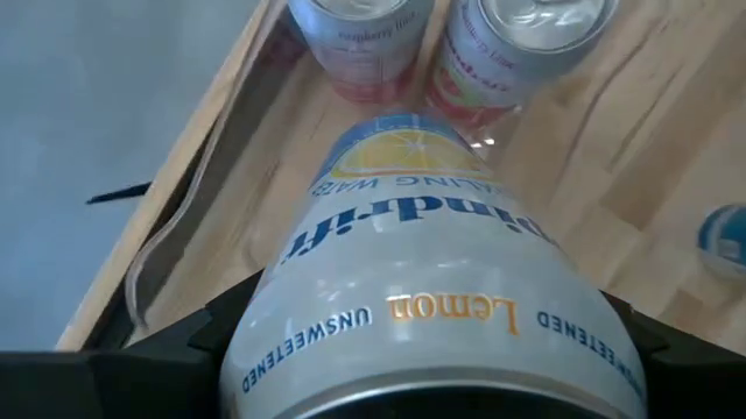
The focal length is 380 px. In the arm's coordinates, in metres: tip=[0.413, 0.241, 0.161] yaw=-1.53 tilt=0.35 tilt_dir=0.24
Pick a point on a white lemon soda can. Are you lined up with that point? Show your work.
White lemon soda can: pixel (420, 314)
Going straight down, the gripper lands at: (410, 278)
Error right in the picture ≈ 0.000 m
Error up in the picture ≈ 0.006 m (as if seen from straight overhead; perspective puts the point's pixel below the landing spot)
Picture right, in the arm's axes = (cos(yaw), sin(yaw)) = (cos(-1.53), sin(-1.53)) = (0.041, -0.999)
Picture up, in the arm's axes = (-sin(yaw), cos(yaw)) = (0.999, 0.041)
Move = error right × picture right + error up × picture up = 0.000 × (0.041, -0.999) + 0.006 × (0.999, 0.041) = (0.006, 0.000) m
New position = tip + move = (0.413, 0.241) + (0.006, 0.000) = (0.419, 0.241) m
Length of the move = √(0.006² + 0.000²) = 0.006 m
Lined up (within 0.02 m)? 0.006 < 0.02, so yes
